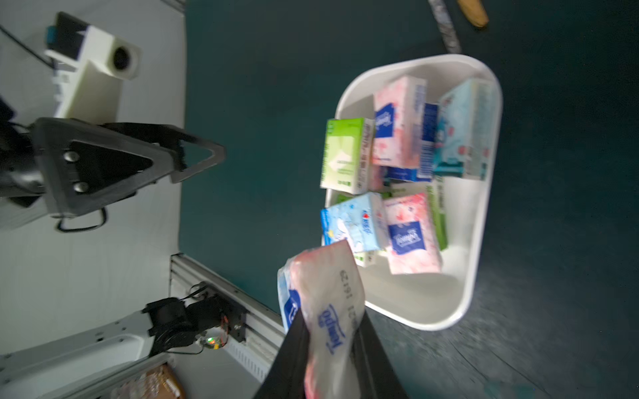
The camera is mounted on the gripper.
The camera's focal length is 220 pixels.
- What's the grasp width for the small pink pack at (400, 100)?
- 4.4cm
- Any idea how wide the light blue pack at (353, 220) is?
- 7.3cm
